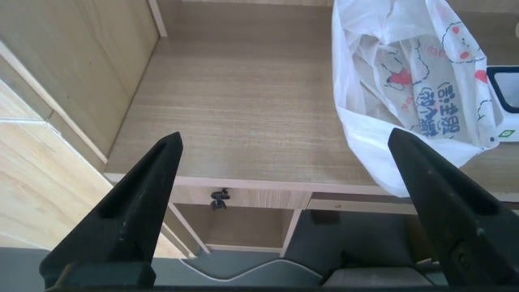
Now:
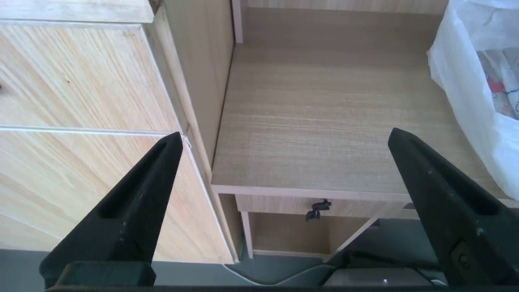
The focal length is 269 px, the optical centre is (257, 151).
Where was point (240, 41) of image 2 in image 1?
[164, 34]
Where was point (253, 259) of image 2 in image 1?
[210, 254]
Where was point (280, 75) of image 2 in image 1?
[197, 68]
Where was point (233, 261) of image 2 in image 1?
[185, 256]
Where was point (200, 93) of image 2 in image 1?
[71, 82]
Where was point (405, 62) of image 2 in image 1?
[326, 54]
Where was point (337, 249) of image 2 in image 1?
[284, 243]
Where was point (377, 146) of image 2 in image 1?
[276, 135]
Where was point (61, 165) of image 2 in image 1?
out of view
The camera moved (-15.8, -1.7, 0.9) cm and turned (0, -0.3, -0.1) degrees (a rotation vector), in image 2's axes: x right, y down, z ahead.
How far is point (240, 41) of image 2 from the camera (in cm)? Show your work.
Match in image 1: (164, 34)
Lens distortion: small
Corrected for the turn = (164, 34) rotated by (0, 0.3, 0.1) degrees = (166, 34)
Disparity in x = 166 - 240 = -74 px
Pixels from centre = 166 - 257 = -91 px
Depth = (focal length * move right - pixels from centre * move ahead) / disparity = (269 * (-15.8) - (-91) * 0.9) / (-74) = (-4250.2 - (-81.9)) / (-74) = -4168.3 / (-74) = 56.3 cm
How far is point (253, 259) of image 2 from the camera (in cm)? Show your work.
Match in image 1: (210, 254)
Lens distortion: small
Corrected for the turn = (210, 254) rotated by (0, 0.3, 0.1) degrees = (211, 254)
Disparity in x = 211 - 253 = -42 px
Pixels from centre = 211 - 257 = -46 px
Depth = (focal length * move right - pixels from centre * move ahead) / disparity = (269 * (-15.8) - (-46) * 0.9) / (-42) = (-4250.2 - (-41.4)) / (-42) = -4208.8 / (-42) = 100.2 cm
